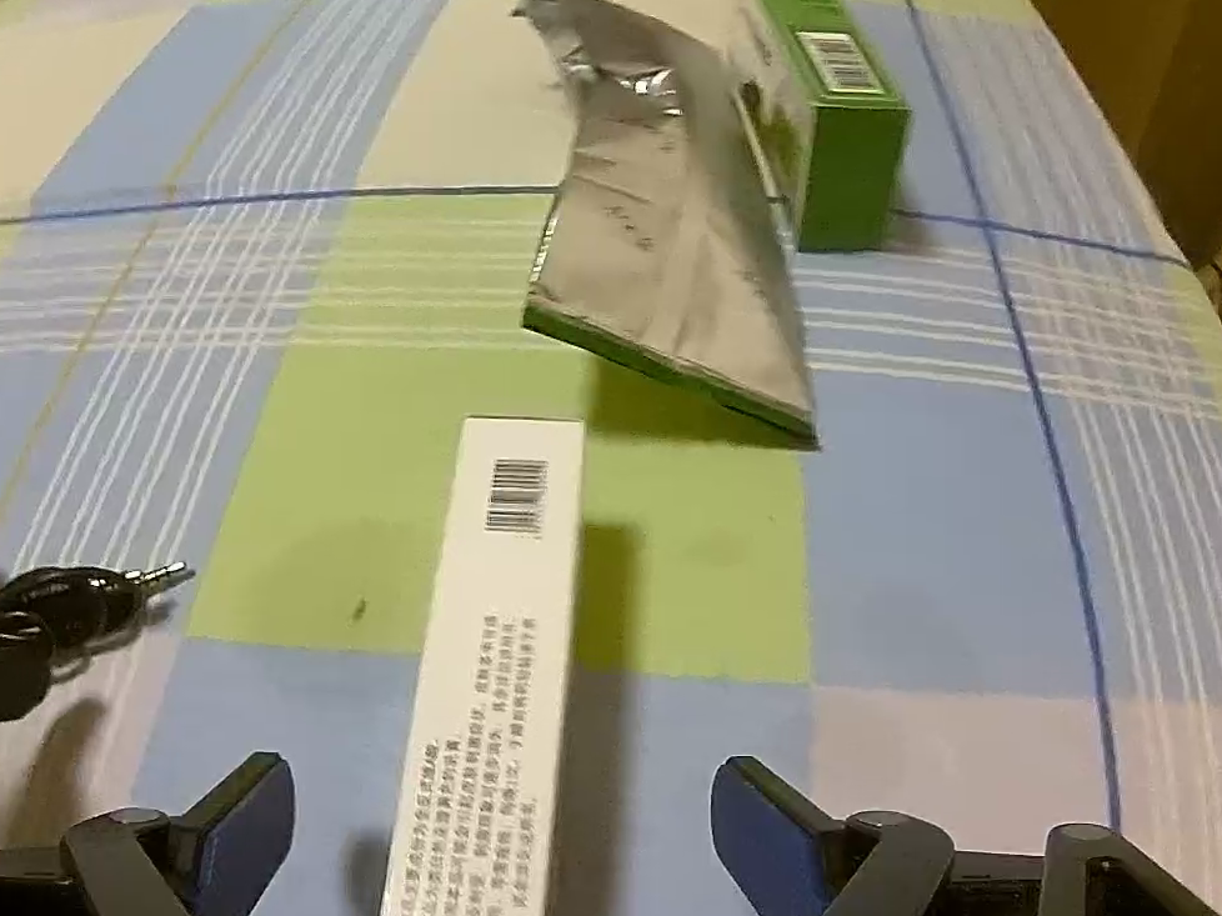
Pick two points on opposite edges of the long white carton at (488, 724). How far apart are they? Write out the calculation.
Real size ~ 2.6 cm
Opposite edges: (412, 716), (562, 733)
Size in the image = sqrt((562 - 412)**2 + (733 - 716)**2) = 151 px
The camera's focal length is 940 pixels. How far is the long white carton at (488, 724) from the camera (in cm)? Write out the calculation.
Distance from the camera = focal length * real size / size in the image = 940 * 2.6 / 151 = 16.2 cm
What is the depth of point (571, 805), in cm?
19.1
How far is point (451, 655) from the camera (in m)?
0.169
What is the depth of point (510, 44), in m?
0.358
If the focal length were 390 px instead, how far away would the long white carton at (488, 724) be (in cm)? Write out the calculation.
Distance from the camera = focal length * real size / size in the image = 390 * 2.6 / 151 = 6.7 cm
